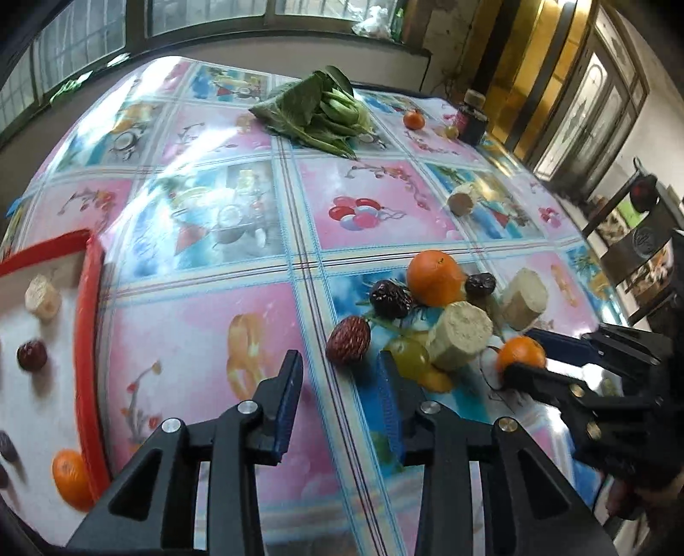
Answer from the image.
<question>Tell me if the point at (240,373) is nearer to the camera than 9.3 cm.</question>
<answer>No.</answer>
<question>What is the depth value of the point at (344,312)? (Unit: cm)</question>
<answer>15 cm.</answer>
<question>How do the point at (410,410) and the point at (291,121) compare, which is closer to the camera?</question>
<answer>The point at (410,410).</answer>
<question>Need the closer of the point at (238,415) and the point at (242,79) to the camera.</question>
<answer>The point at (238,415).</answer>
